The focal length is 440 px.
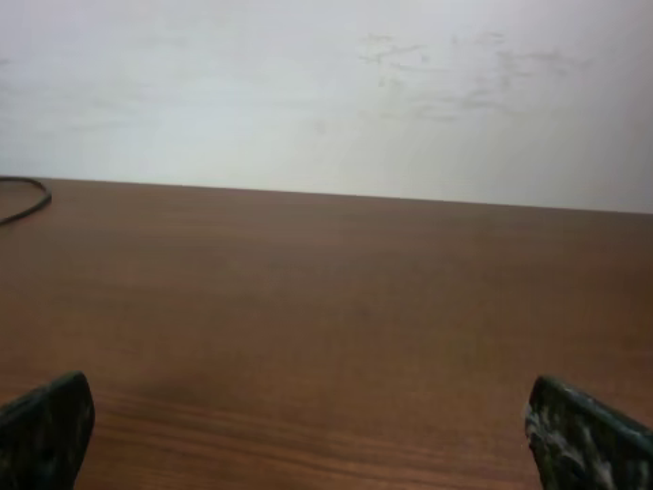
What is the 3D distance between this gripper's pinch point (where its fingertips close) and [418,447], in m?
0.217

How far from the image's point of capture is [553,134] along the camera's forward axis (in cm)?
56.1

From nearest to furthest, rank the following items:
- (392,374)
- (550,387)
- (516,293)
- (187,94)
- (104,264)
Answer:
(550,387) → (392,374) → (516,293) → (104,264) → (187,94)

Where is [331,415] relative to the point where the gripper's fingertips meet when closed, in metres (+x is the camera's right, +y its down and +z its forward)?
(0.007, 0.081, 0.205)

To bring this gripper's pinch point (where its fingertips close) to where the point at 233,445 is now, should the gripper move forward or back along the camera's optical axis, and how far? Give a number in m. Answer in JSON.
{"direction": "forward", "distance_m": 0.183}

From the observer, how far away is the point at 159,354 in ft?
1.137

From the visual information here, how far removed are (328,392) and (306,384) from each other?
1.7 cm

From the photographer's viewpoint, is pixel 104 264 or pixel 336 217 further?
pixel 336 217

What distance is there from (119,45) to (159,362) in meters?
0.446

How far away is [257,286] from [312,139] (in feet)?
0.829

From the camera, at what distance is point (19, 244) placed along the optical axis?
0.496 meters

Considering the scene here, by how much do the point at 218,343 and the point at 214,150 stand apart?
347mm

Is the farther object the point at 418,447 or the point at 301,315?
the point at 301,315

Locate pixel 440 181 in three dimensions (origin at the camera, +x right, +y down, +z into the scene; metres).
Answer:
(0.154, -0.086, 0.608)

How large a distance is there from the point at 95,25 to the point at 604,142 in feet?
2.183

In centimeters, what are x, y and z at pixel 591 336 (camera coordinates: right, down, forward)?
(22.3, 7.7, 37.9)

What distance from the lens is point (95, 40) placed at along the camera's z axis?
56.7 cm

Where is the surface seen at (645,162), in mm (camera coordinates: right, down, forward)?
(399, -103, 564)

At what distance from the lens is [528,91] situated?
0.540 m

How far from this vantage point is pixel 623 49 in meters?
0.508

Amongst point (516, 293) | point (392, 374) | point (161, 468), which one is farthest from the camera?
point (516, 293)

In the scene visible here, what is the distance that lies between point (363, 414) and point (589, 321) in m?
0.231

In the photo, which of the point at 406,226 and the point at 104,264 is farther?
the point at 406,226

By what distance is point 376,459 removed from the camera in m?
0.272

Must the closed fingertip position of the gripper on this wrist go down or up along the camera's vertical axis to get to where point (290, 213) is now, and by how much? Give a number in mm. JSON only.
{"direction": "up", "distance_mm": 76}

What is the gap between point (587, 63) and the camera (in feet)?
1.702

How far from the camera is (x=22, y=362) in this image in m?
0.334
